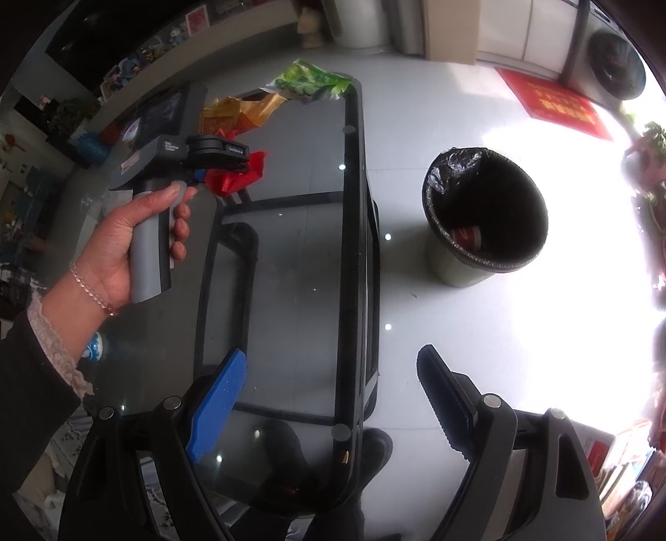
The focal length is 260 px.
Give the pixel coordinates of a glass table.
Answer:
(291, 258)

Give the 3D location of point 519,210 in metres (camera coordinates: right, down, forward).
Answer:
(0.420, -0.161, 0.443)

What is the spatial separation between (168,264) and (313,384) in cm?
57.2

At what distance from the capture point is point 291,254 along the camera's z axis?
2.567ft

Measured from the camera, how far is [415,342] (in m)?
0.64

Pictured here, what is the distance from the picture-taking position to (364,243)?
0.873 feet

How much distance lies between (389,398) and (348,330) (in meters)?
0.48

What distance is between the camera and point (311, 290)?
74.2 centimetres

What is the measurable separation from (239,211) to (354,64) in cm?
103.6

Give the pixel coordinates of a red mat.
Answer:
[553, 108]

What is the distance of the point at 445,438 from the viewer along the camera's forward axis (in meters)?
0.55

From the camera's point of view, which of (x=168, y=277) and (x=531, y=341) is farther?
(x=531, y=341)

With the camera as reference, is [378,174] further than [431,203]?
Yes

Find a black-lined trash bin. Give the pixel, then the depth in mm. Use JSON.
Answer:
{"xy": [485, 217], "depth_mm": 568}

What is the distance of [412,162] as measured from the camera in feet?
2.54

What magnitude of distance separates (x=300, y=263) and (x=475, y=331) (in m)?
0.54

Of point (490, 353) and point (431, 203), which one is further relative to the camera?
point (490, 353)

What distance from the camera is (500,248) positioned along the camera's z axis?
518 millimetres

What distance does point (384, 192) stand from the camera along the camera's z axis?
2.513 ft

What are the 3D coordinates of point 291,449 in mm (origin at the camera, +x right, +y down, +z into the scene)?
(-114, 466, 602)
